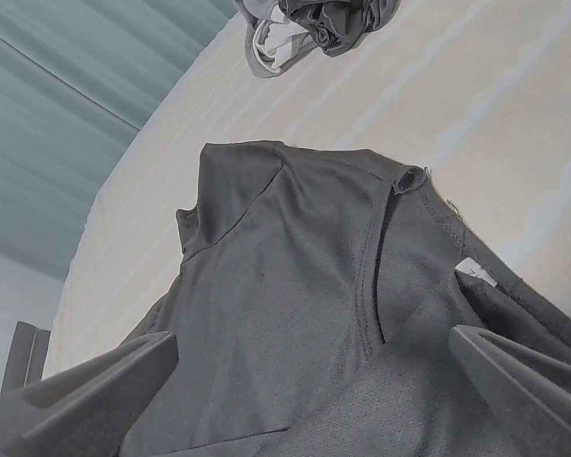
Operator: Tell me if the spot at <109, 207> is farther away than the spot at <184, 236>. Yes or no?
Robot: Yes.
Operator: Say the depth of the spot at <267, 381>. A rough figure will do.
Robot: 0.19m.
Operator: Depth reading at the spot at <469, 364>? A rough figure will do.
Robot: 0.08m.
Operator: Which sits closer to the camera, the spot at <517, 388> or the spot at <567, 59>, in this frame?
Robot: The spot at <517, 388>.
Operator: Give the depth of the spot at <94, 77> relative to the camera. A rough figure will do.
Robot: 1.25m.
